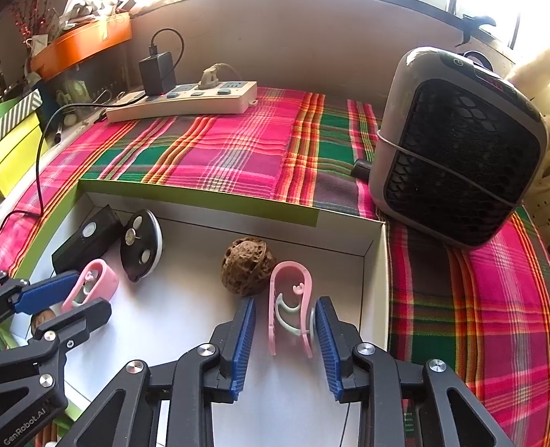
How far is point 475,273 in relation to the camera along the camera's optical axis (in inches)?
5.55

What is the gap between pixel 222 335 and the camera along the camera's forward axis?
8.7 cm

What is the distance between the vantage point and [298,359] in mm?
109

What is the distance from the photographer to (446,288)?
13.4 centimetres

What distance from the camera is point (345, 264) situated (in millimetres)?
144

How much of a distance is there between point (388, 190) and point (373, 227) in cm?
4.3

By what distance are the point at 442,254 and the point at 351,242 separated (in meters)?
0.085

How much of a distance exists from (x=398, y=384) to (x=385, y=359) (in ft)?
0.042

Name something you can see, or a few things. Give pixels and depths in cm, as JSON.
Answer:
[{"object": "plaid cloth", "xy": [238, 149], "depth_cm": 23.1}, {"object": "dark walnut", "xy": [248, 265], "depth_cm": 11.8}, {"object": "grey fan heater", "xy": [457, 149], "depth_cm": 10.7}]

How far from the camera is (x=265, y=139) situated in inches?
9.66

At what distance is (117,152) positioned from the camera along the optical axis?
245 mm

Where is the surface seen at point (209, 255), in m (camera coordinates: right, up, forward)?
(-0.042, -0.020, 0.148)

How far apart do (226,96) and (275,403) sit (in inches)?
12.41

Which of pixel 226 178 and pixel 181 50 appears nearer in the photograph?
pixel 226 178

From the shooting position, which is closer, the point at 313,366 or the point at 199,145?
the point at 313,366

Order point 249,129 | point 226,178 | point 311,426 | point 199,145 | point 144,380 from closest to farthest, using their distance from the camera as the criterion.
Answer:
1. point 144,380
2. point 311,426
3. point 226,178
4. point 199,145
5. point 249,129

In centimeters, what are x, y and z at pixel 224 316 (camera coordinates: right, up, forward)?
(-2.8, -5.1, 12.4)

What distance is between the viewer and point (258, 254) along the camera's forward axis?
0.121m
